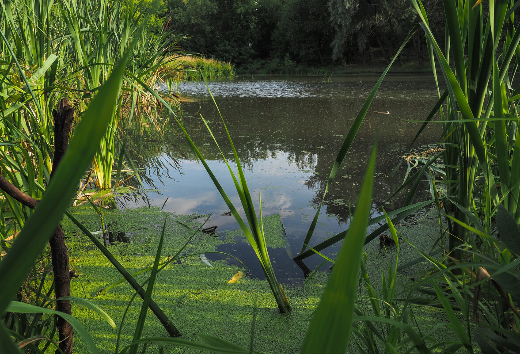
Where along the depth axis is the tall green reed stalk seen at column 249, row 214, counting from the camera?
186.3 cm

